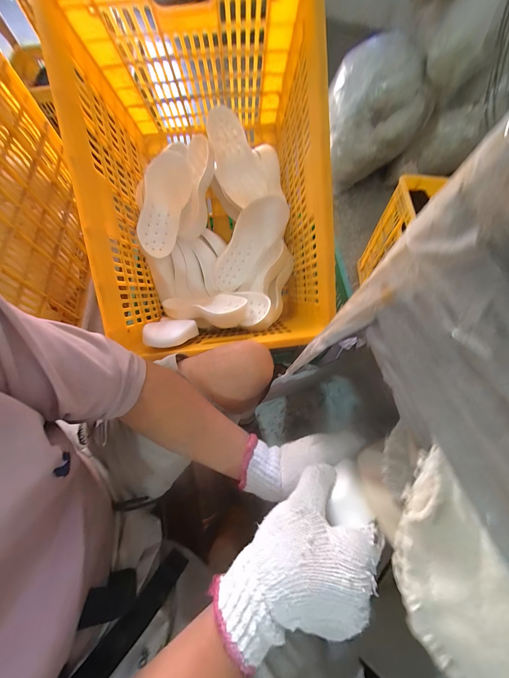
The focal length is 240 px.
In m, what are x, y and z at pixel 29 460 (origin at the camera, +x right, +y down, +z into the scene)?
(-0.168, 0.091, 0.180)

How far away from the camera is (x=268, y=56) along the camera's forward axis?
609mm

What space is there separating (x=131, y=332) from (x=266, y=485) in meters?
0.445

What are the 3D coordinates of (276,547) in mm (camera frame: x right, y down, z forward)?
(18, 176, 203)

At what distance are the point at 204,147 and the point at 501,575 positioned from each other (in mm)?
924

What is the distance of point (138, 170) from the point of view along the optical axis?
2.266 feet

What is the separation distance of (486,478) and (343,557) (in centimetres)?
14.4

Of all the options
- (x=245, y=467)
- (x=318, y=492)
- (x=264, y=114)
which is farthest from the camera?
(x=264, y=114)

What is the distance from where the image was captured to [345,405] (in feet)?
1.998

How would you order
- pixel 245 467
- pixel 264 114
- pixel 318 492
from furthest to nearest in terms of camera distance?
pixel 264 114
pixel 245 467
pixel 318 492

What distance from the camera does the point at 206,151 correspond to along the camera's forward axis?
698 millimetres

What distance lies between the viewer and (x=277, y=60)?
0.622 metres

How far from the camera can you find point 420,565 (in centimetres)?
11.6

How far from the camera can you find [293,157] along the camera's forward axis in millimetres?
658

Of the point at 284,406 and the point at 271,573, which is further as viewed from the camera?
the point at 284,406

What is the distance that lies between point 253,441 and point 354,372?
28.8cm

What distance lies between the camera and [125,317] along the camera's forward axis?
53.9 cm

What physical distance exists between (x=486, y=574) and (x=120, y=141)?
0.887 meters

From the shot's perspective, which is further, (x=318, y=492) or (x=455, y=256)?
(x=318, y=492)

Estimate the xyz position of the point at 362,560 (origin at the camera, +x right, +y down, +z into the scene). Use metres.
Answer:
(0.084, 0.173, 0.188)

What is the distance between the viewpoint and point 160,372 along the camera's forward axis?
1.102 feet

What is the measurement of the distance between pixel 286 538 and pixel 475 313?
22.1 cm

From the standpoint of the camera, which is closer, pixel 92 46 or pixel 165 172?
pixel 92 46
